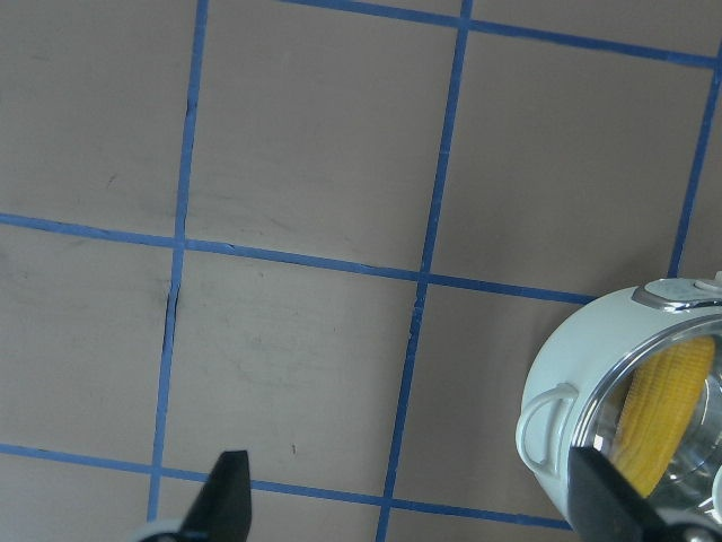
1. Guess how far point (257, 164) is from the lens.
The range from the camera to point (257, 164) is 0.496 metres.
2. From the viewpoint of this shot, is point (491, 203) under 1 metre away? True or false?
true
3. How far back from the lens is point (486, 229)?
The range from the camera to point (486, 229) is 0.505 metres.
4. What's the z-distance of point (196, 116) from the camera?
The distance from the camera to point (196, 116) is 0.490 metres.
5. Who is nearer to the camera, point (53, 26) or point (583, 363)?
Of point (53, 26) and point (583, 363), the lower depth value goes to point (583, 363).
